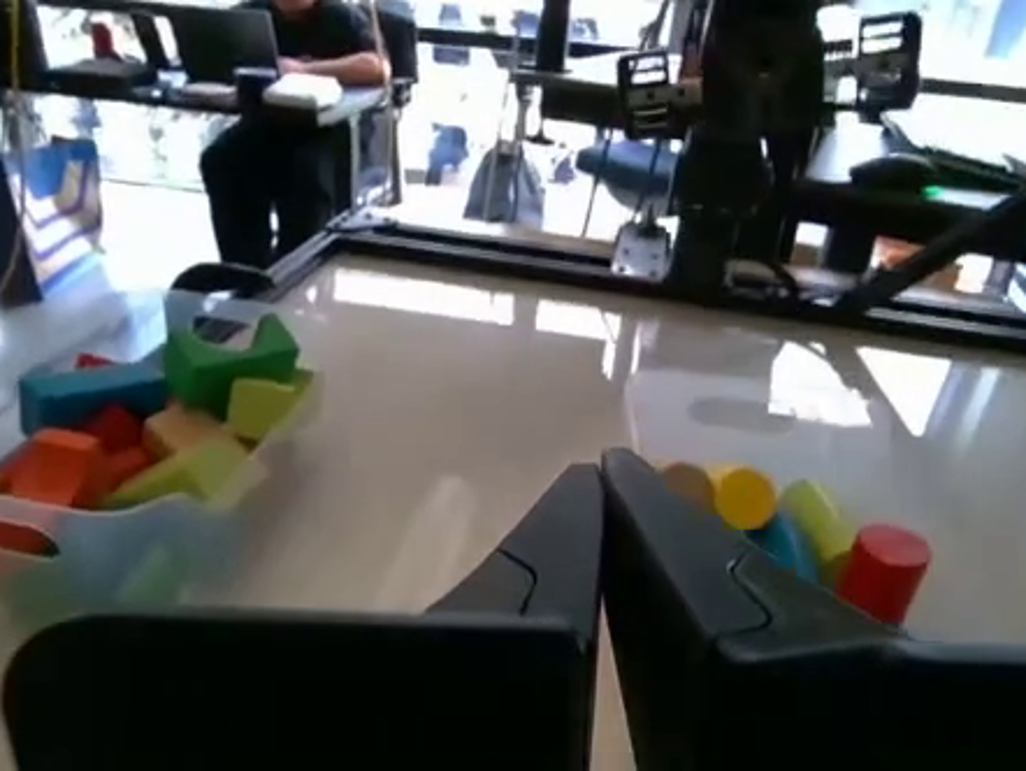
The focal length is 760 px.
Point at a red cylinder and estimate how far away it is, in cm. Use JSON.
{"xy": [878, 581], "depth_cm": 31.2}
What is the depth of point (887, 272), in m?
0.68
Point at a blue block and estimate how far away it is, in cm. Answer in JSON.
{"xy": [63, 398], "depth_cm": 35.3}
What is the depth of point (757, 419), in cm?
40.8
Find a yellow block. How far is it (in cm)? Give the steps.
Position in the image: (743, 495)
Opposite edges: (713, 498), (774, 498)
Size in pixels = 774 - 713 = 61 px
Real size ≈ 3.0 cm
Depth = focal length · real size / size in pixels = 760 · 3.0 / 61 = 37.4 cm
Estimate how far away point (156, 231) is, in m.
3.27
